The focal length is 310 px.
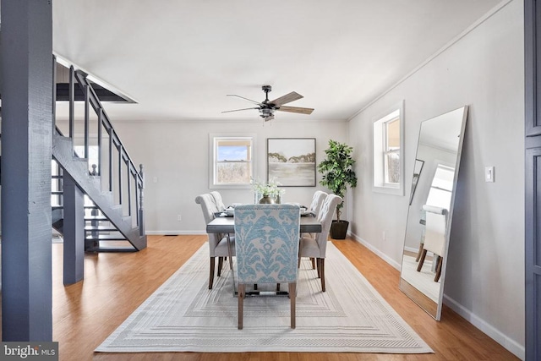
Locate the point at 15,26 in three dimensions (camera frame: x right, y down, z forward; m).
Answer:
(-1.03, -0.62, 1.23)

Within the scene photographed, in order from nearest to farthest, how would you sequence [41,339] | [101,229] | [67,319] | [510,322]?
1. [41,339]
2. [510,322]
3. [67,319]
4. [101,229]

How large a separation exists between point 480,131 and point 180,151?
212 inches

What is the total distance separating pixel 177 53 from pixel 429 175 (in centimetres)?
276

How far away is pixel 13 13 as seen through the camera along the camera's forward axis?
1231 millimetres

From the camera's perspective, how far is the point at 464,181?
2619 millimetres

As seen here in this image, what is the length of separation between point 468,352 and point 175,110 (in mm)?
5230

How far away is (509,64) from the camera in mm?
2125

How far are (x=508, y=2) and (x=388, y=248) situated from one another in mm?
3090

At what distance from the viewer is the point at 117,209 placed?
422cm

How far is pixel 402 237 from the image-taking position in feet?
12.6

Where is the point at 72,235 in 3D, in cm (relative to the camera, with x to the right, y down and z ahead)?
(-229, 63, 354)

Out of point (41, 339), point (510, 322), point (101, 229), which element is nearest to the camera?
point (41, 339)

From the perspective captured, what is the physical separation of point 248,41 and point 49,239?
7.34ft

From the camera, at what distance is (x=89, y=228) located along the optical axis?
4750 mm

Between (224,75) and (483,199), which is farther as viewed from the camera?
(224,75)

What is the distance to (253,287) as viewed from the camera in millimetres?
3250

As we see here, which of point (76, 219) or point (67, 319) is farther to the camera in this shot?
point (76, 219)

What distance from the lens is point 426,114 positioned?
10.7 ft

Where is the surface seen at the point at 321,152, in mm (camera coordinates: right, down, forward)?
(1075, -586, 6441)

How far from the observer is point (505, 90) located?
2160 mm

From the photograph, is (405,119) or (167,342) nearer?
(167,342)

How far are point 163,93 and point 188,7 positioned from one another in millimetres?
2447
